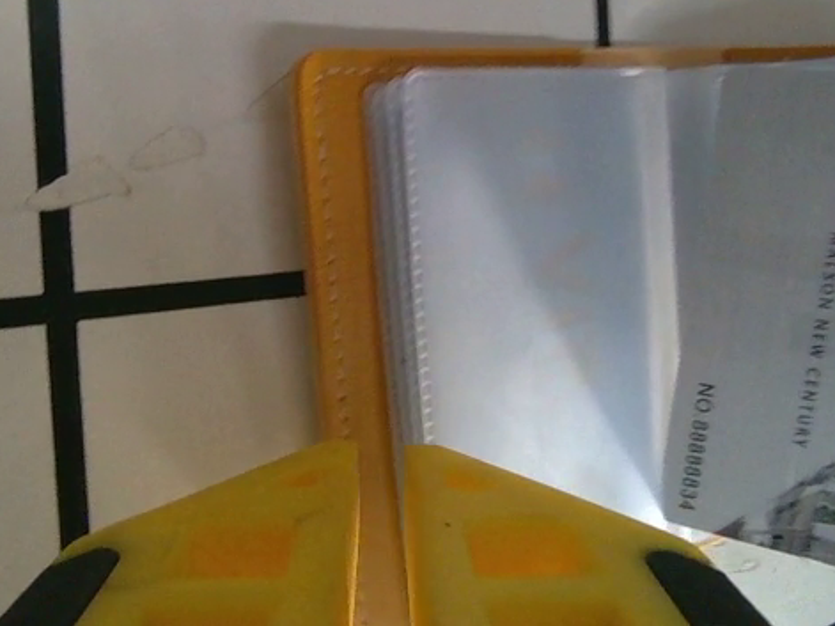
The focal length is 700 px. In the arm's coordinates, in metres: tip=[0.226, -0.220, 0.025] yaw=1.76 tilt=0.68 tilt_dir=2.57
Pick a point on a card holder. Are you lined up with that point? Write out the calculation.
Card holder: pixel (515, 325)
Going straight down, the gripper lands at: (333, 449)
Offset right in the image ≈ 0.030 m
Offset up in the image ≈ 0.018 m
Image right, in the arm's axes = (cos(yaw), sin(yaw)) = (cos(1.76), sin(1.76)) = (-0.188, 0.982)
Image up, in the arm's axes = (-sin(yaw), cos(yaw)) = (-0.982, -0.188)
Move = offset right * image right + offset up * image up = 0.030 * (-0.188, 0.982) + 0.018 * (-0.982, -0.188) = (-0.023, 0.026) m
Goal = tip + move = (0.226, -0.220) + (-0.023, 0.026) = (0.203, -0.194) m
Length of the move = sqrt((-0.023)^2 + 0.026^2) = 0.035 m
Lined up (within 0.02 m)? 0.035 >= 0.02, so no
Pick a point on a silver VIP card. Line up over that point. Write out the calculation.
Silver VIP card: pixel (816, 325)
Going straight down, the gripper lands at: (333, 449)
Offset right in the image ≈ 0.082 m
Offset up in the image ≈ 0.017 m
Image right, in the arm's axes = (cos(yaw), sin(yaw)) = (cos(1.76), sin(1.76)) = (-0.188, 0.982)
Image up, in the arm's axes = (-sin(yaw), cos(yaw)) = (-0.982, -0.188)
Move = offset right * image right + offset up * image up = 0.082 * (-0.188, 0.982) + 0.017 * (-0.982, -0.188) = (-0.032, 0.077) m
Goal = tip + move = (0.226, -0.220) + (-0.032, 0.077) = (0.194, -0.143) m
Length of the move = sqrt((-0.032)^2 + 0.077^2) = 0.083 m
Lined up already (within 0.02 m)? 0.083 >= 0.02, so no
